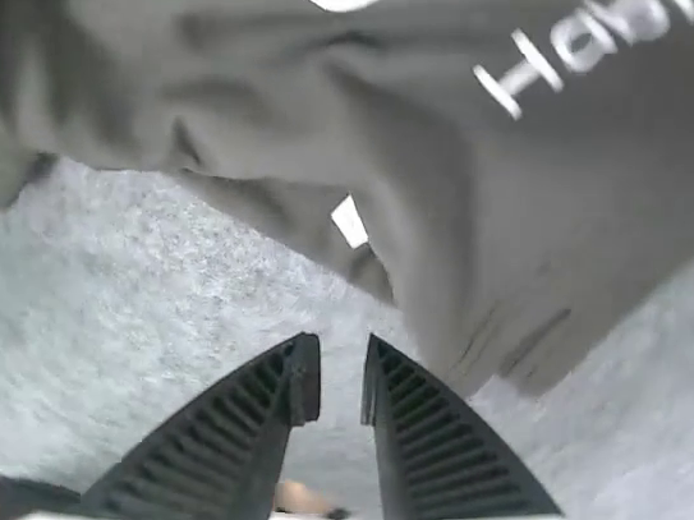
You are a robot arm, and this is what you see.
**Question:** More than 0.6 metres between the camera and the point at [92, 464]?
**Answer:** No.

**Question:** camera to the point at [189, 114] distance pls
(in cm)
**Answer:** Close to 18.5 centimetres.

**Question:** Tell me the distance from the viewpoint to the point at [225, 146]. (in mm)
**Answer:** About 189 millimetres.

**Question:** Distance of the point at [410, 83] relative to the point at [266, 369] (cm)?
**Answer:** roughly 10.3 centimetres

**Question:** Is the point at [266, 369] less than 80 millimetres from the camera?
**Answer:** No.

